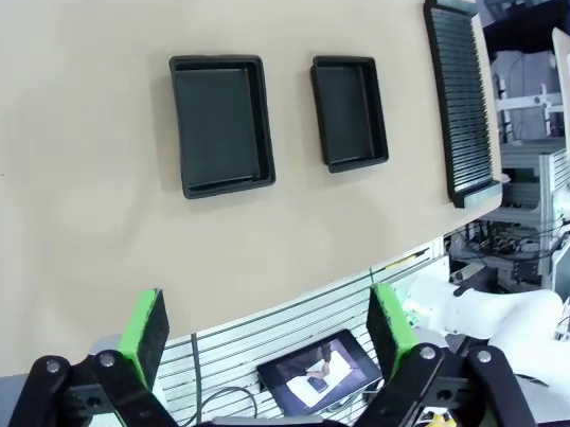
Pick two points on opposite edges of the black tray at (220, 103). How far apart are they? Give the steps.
True size ≈ 18.8 cm
Edges: (214, 56), (230, 191)
Size in the image = √((230 - 214)² + (191 - 56)²) = 136 px
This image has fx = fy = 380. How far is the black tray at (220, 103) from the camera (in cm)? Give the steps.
Depth = focal length · true size / size in the image = 380 · 18.8 / 136 = 52.5 cm
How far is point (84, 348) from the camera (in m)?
0.453
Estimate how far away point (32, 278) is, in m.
0.422
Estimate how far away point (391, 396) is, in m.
0.079
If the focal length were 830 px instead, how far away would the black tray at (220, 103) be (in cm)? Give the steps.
Depth = focal length · true size / size in the image = 830 · 18.8 / 136 = 114.7 cm
